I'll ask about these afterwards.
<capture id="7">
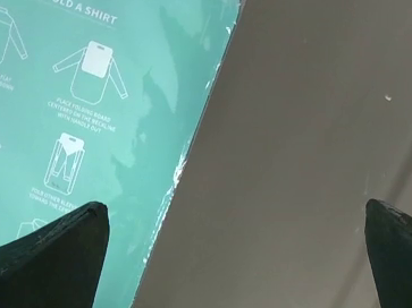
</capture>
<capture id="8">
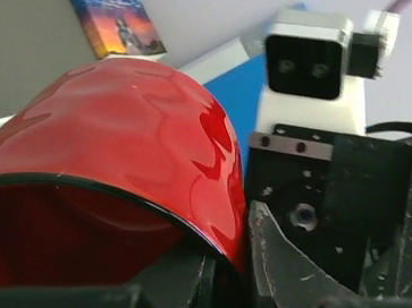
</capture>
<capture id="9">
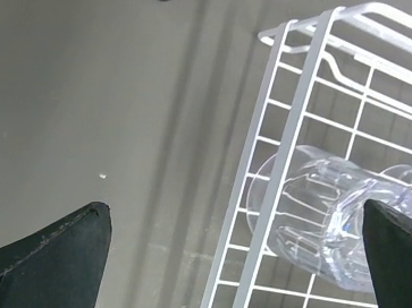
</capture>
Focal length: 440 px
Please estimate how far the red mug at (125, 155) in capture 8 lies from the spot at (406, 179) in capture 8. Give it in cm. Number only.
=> 15.4
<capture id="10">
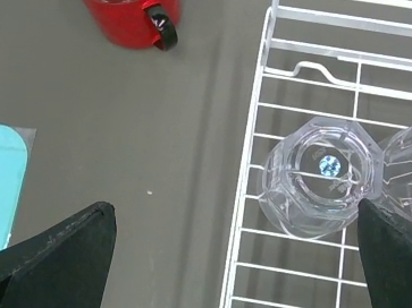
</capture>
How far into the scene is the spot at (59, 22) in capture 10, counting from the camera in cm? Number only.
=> 45.3
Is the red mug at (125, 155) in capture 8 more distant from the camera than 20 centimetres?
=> No.
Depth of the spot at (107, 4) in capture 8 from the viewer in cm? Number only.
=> 77.5
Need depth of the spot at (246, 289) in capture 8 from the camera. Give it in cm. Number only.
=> 10.5
